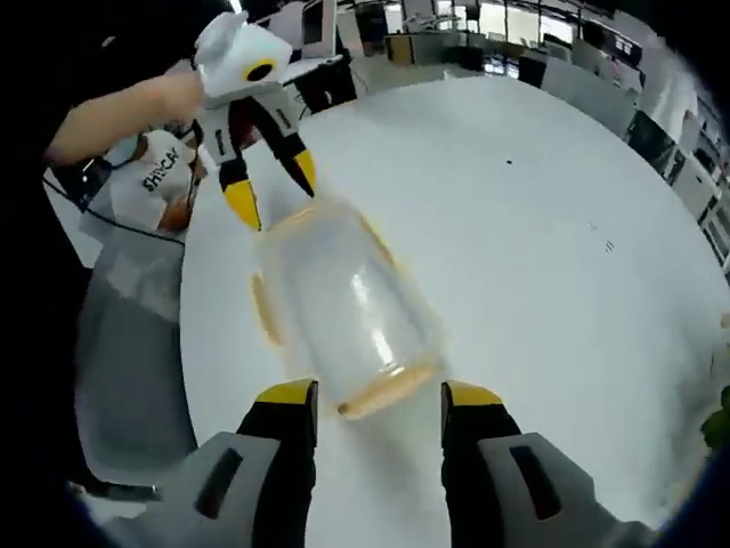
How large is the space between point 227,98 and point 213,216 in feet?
1.100

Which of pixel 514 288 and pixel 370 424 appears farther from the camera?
pixel 514 288

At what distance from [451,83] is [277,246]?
29.49 inches

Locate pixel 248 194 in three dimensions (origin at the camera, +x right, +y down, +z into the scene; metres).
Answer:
(-0.108, -0.072, 0.179)

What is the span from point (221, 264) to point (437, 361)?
13.20 inches

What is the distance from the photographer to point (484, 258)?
0.247 metres

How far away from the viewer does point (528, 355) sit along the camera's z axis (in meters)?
0.188

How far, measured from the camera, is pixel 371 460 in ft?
0.558

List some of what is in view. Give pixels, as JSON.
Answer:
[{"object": "grey chair", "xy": [131, 354]}]

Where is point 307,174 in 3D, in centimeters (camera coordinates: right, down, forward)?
(-6.7, -10.5, 22.0)

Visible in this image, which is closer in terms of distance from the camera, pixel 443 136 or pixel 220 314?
pixel 220 314

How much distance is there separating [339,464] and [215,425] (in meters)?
0.162

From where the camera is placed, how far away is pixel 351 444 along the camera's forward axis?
0.181 meters

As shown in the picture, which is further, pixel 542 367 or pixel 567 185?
pixel 567 185

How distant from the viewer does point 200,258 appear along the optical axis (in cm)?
34.9

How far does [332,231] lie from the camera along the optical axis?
308mm

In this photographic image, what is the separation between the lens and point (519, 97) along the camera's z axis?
0.480m

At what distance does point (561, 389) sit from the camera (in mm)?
161
